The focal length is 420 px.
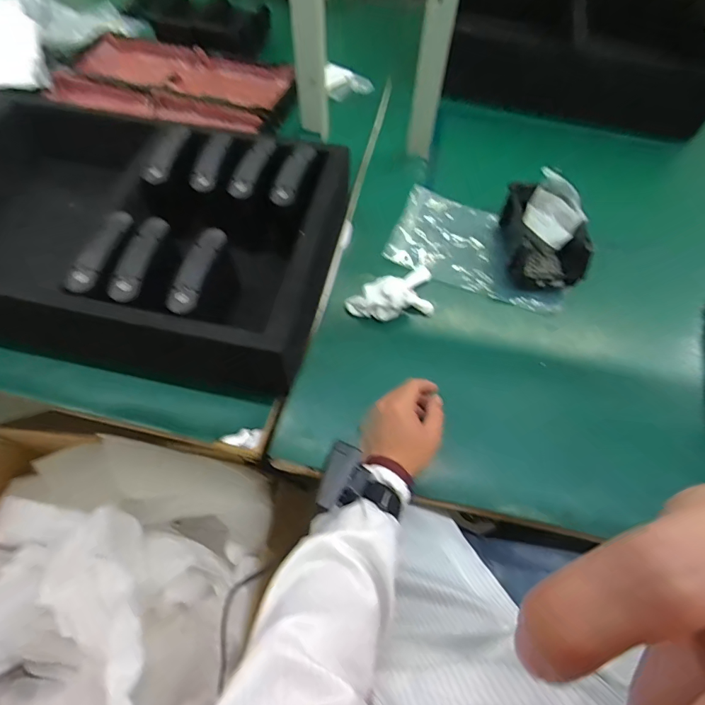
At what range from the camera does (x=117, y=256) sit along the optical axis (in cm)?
50.1

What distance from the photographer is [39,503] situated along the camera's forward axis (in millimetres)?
898

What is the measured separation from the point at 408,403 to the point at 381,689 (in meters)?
0.259

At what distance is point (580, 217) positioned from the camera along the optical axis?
0.625m

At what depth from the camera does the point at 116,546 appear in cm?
73.1

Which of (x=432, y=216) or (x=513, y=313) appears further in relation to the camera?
(x=432, y=216)

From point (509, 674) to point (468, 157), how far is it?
50.29 inches

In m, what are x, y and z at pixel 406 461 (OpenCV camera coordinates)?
(0.061, 0.122, 0.473)

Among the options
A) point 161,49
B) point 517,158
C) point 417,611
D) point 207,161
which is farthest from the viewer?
point 517,158

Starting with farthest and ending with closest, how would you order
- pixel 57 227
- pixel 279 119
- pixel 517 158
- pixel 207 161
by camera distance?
pixel 517 158
pixel 279 119
pixel 57 227
pixel 207 161

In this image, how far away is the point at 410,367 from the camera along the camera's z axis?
2.207 ft

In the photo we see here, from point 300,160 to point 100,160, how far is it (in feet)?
1.138

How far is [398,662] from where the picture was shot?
406mm

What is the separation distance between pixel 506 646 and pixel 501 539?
16.3 cm

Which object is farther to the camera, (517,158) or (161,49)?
(517,158)

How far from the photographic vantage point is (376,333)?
69.0 centimetres

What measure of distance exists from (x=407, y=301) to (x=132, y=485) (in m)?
0.654

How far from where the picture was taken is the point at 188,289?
47.8 cm

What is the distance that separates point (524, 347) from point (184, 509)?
2.337ft

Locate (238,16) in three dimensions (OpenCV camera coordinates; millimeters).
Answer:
(-269, -794, 997)

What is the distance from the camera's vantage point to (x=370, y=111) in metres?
0.915

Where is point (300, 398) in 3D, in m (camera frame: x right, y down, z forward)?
(-0.097, 0.085, 0.786)
